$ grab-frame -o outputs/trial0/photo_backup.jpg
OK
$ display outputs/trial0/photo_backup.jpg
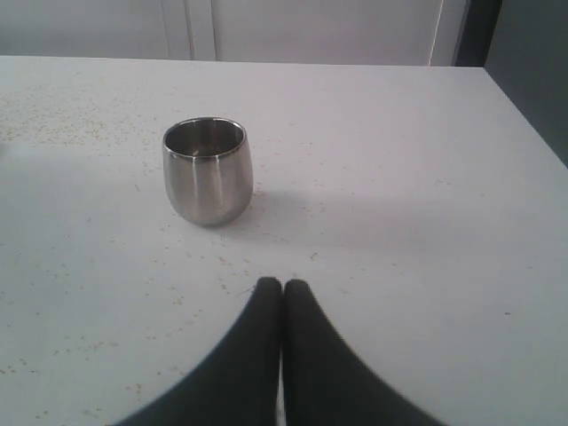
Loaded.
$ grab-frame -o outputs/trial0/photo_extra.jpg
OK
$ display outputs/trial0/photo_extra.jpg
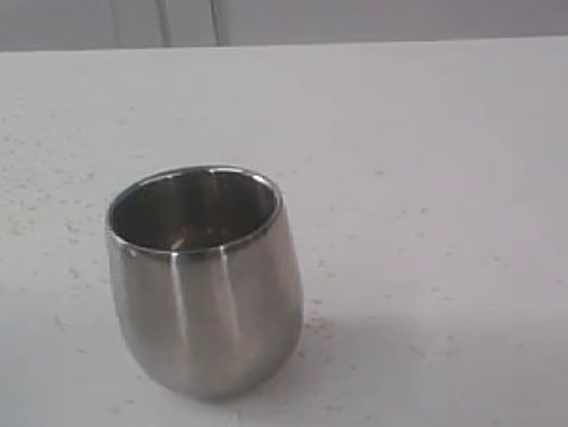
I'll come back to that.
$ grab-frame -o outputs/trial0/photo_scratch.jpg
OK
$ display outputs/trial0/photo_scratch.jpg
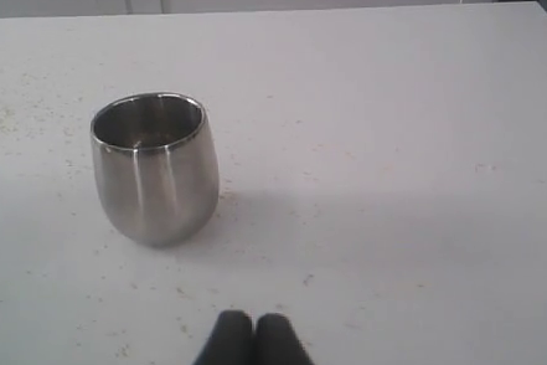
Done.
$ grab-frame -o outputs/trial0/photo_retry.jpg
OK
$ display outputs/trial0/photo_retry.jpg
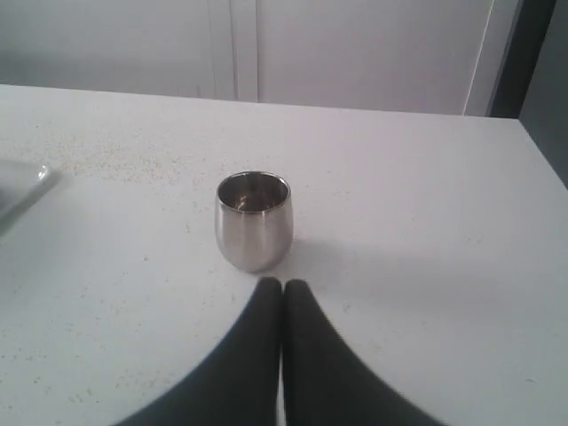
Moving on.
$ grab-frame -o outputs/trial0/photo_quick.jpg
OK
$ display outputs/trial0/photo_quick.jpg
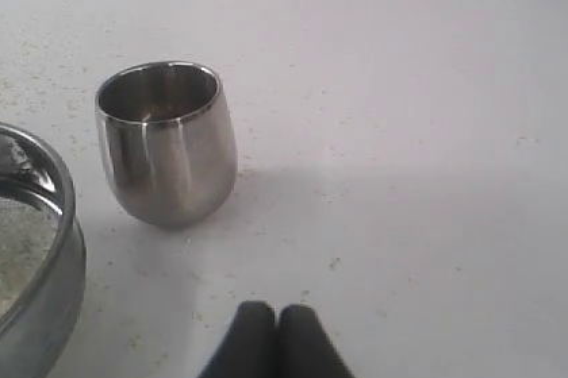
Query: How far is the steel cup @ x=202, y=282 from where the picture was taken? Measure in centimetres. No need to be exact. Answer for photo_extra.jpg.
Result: around 35 cm
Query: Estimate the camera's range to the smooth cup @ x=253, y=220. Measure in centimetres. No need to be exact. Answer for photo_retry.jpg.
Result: around 39 cm
